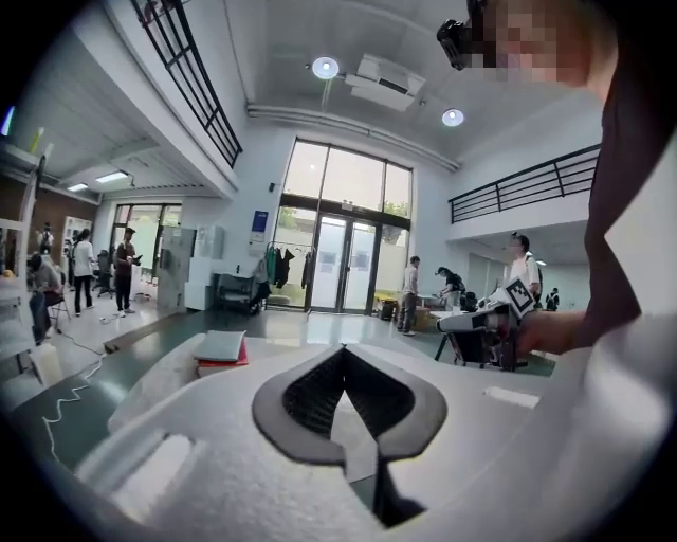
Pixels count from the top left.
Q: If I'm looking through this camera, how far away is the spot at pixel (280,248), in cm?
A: 324.8 centimetres
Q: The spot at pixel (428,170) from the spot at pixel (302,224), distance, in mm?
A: 4034 millimetres
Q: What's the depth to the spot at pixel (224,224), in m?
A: 2.904 metres
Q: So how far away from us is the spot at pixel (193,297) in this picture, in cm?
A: 233.1 centimetres
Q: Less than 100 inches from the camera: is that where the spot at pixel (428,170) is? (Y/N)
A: N
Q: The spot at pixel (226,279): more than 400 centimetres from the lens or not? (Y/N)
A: N
